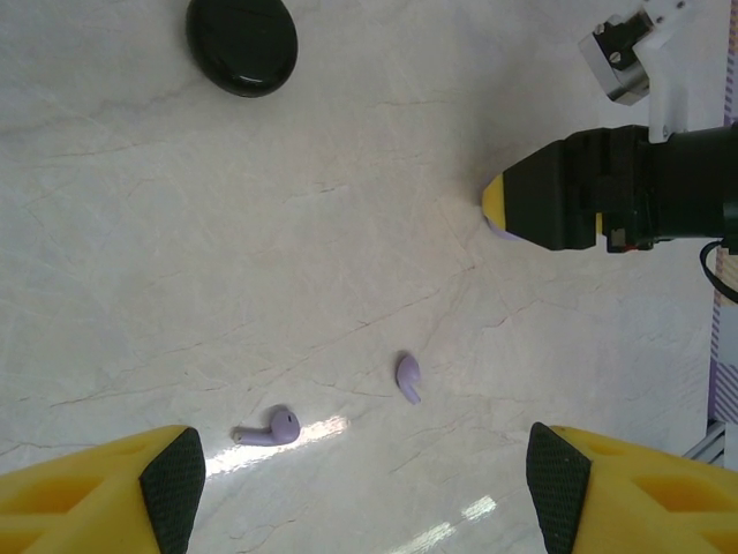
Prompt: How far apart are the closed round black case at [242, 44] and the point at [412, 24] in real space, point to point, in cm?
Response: Approx. 12.3 cm

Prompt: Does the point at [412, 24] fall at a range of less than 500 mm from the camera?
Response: Yes

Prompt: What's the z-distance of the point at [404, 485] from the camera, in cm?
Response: Approx. 29.3 cm

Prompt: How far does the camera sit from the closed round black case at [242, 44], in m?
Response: Approx. 0.193 m

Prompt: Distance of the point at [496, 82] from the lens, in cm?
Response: Approx. 31.6 cm

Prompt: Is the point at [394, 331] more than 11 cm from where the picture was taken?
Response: Yes

